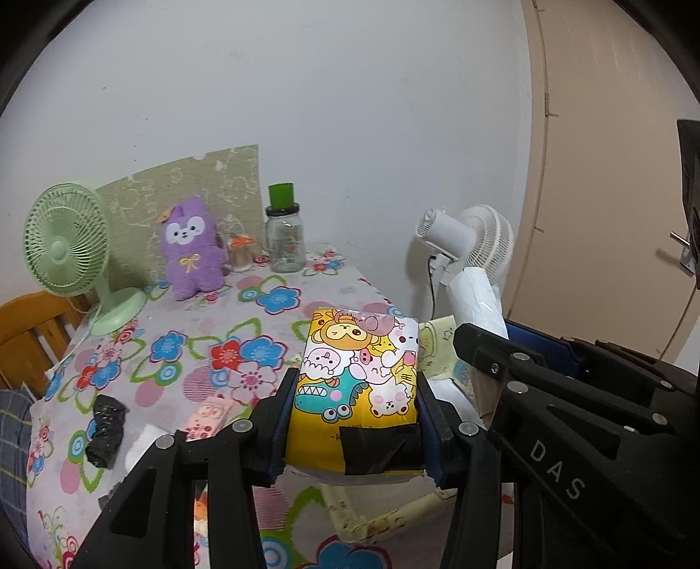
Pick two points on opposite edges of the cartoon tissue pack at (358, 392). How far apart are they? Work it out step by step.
Physical span ≈ 4.5 cm
Edges: (296, 385), (414, 400)
Apparent span = √((414 − 296)² + (400 − 385)²) = 119 px
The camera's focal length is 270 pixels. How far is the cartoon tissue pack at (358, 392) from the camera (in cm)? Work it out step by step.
Depth = focal length × physical span ÷ apparent span = 270 × 4.5 ÷ 119 = 10.2 cm
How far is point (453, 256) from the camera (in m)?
0.717
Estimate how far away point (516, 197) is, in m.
0.919
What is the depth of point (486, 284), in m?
0.144
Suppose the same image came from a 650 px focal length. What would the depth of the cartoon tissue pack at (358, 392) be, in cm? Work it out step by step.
Depth = focal length × physical span ÷ apparent span = 650 × 4.5 ÷ 119 = 24.6 cm
